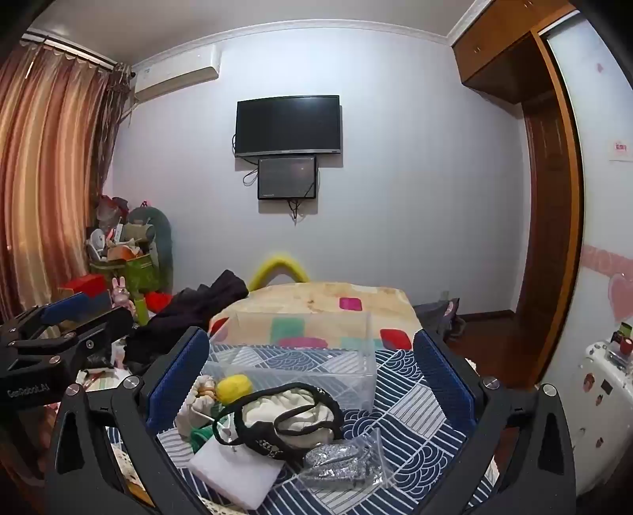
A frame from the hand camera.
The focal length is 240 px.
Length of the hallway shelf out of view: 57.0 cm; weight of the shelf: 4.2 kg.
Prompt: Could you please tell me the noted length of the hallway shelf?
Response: The hallway shelf is noted as 57.0 cm long.

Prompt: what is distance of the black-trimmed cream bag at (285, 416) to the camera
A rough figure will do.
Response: The black-trimmed cream bag at (285, 416) sits about 0.2 meters away.

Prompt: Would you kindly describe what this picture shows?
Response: A gripper with blue-padded jaws is held over a blue and white patterned cloth with a clear plastic bin, a black-trimmed cream bag and a clear plastic packet, in a white-walled room with a wall-mounted screen and striped curtains.

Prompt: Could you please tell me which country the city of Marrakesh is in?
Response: Marrakesh is in Morocco.

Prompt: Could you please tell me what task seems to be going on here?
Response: Sorting or packing household items

